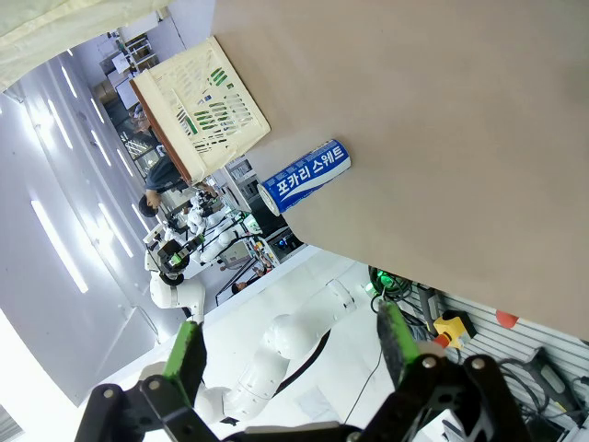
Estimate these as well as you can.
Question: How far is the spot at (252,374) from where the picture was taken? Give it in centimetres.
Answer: 86.9 cm

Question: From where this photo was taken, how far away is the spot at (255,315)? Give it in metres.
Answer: 1.953 m

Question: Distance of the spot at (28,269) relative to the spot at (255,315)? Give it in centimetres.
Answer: 212.1 cm

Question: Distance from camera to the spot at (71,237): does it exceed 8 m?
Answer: no

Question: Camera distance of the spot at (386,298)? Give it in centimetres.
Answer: 89.4 cm

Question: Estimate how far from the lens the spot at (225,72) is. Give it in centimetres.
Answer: 63.7 cm

